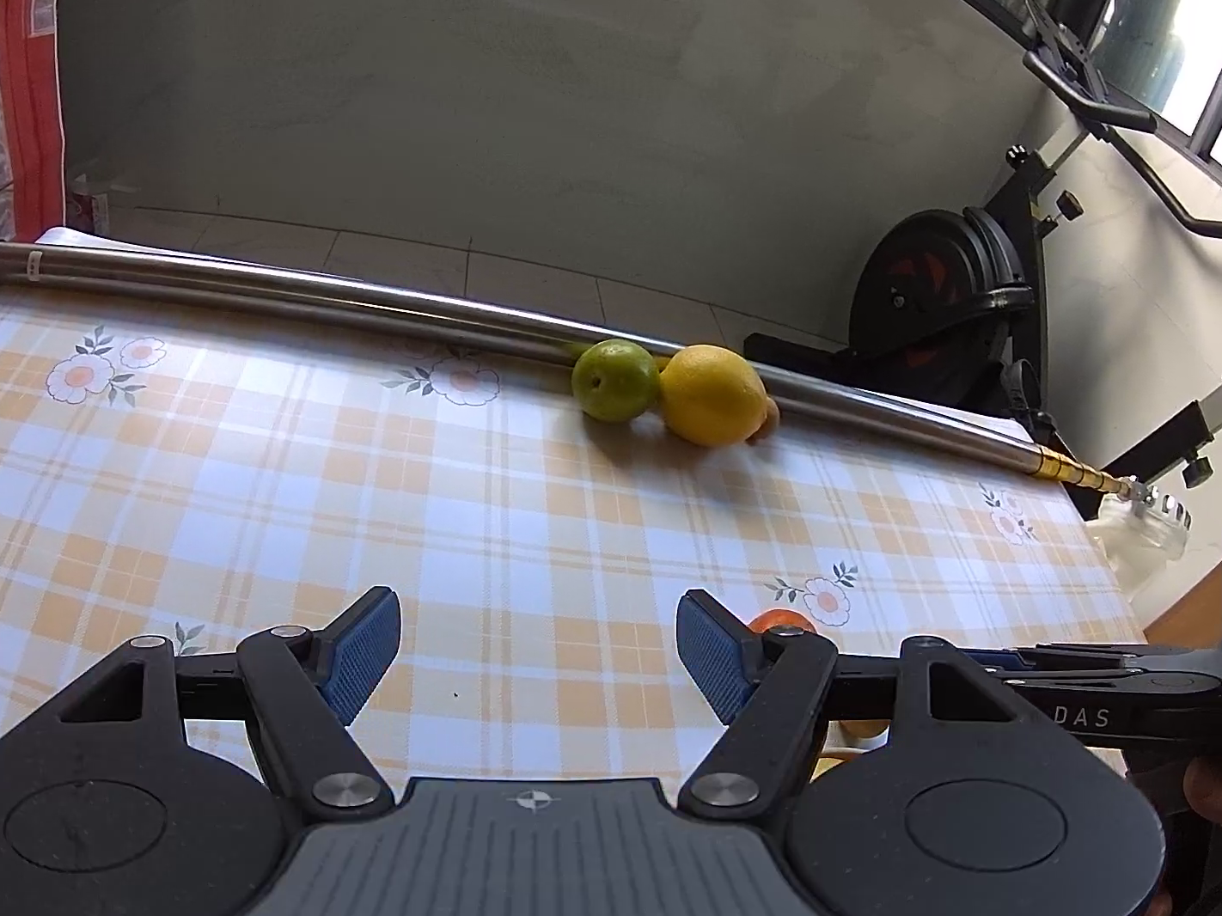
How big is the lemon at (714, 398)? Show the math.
Physical span: about 5.6 cm
Opposite edges: (714, 345), (714, 446)
Apparent span = 446 - 345 = 101 px
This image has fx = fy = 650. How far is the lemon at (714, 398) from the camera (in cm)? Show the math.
Distance from the camera = focal length * physical span / apparent span = 650 * 5.6 / 101 = 36.0 cm
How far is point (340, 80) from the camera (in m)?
1.10
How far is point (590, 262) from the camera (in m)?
1.44
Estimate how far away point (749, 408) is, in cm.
34.1
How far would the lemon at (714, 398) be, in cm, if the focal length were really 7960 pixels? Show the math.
Distance from the camera = focal length * physical span / apparent span = 7960 * 5.6 / 101 = 441.3 cm
